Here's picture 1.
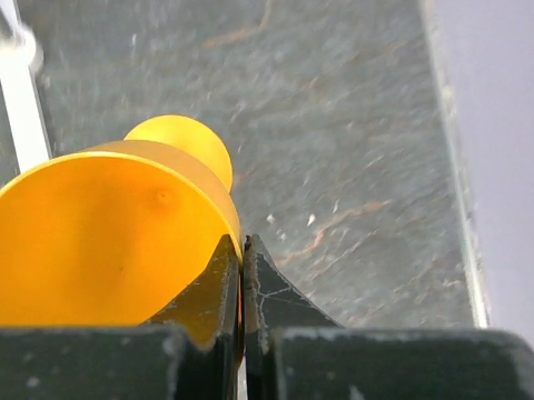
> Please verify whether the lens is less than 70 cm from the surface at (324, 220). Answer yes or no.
Yes
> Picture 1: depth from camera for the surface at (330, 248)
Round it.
Approx. 49 cm
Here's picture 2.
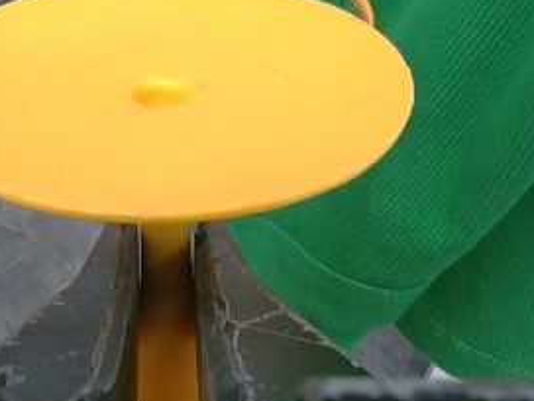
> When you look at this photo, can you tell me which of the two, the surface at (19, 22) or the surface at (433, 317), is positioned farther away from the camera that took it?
The surface at (433, 317)
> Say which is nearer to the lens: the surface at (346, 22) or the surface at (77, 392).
The surface at (77, 392)
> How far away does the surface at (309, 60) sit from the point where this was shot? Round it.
Approx. 12 cm
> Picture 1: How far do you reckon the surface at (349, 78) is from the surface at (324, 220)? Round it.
Approx. 18 cm
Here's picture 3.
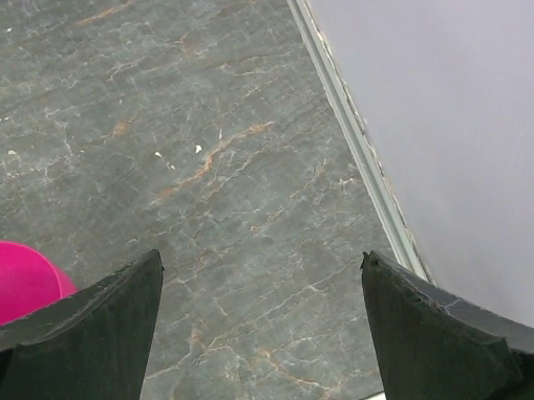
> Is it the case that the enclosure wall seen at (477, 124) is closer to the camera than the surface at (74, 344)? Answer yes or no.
No
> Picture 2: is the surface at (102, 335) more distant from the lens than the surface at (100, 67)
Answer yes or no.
No
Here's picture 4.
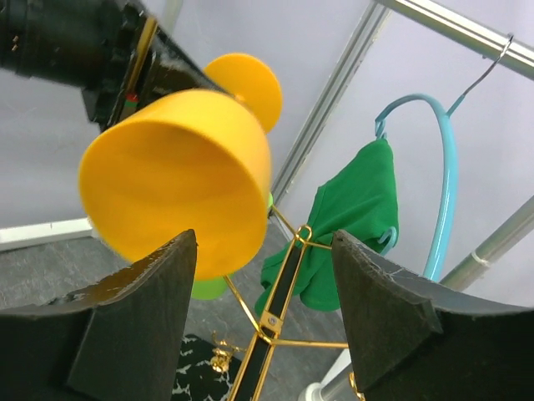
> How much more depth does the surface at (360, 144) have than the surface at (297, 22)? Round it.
Approx. 10 cm
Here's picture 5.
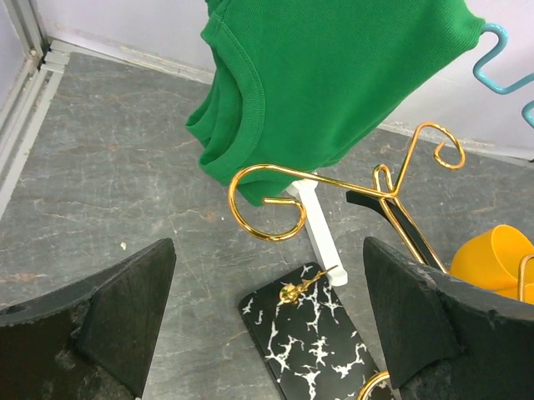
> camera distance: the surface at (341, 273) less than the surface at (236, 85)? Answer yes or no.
No
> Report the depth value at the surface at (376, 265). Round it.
Approx. 13 cm
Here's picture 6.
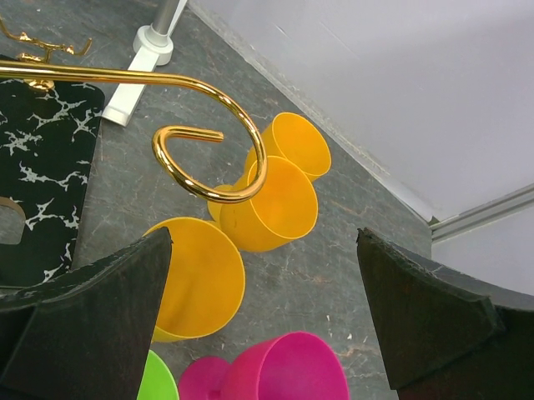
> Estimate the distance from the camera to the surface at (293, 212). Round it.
Approx. 34 cm
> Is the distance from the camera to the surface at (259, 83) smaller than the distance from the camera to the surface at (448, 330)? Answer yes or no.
No
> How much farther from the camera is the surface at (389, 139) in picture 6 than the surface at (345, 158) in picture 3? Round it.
18 cm
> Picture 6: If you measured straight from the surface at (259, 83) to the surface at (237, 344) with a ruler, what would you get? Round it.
Approx. 49 cm
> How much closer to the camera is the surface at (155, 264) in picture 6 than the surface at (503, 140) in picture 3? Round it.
23 cm
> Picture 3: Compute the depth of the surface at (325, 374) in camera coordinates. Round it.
Approx. 41 cm
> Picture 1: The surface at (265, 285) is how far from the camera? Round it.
Approx. 10 cm
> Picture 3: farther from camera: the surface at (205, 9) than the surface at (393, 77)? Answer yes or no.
Yes
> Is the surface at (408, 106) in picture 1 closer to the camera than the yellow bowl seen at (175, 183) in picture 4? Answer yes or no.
No
